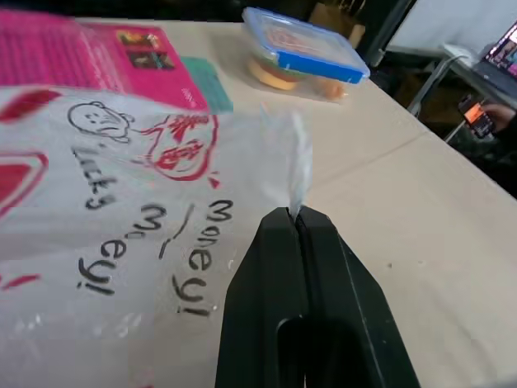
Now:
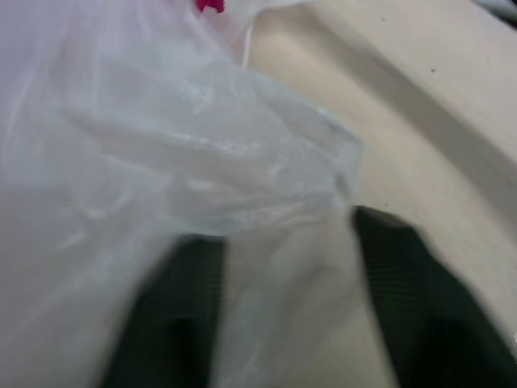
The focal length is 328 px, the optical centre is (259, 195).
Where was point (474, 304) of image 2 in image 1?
on the gripper
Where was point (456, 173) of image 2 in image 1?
out of view
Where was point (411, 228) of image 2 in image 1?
on the gripper
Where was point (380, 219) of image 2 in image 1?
on the gripper
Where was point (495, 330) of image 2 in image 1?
on the gripper
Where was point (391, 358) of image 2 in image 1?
on the gripper
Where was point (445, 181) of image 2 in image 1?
out of view
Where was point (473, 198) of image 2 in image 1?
out of view
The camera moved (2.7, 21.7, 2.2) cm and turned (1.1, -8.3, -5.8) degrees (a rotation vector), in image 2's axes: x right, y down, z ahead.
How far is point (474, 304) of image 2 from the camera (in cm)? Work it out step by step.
In image 1: it moves with the camera, so can't triangulate
Depth by eye ≈ 6.3 cm
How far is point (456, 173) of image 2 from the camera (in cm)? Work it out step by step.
In image 1: out of view, so can't triangulate
Depth by eye ≈ 20.8 cm
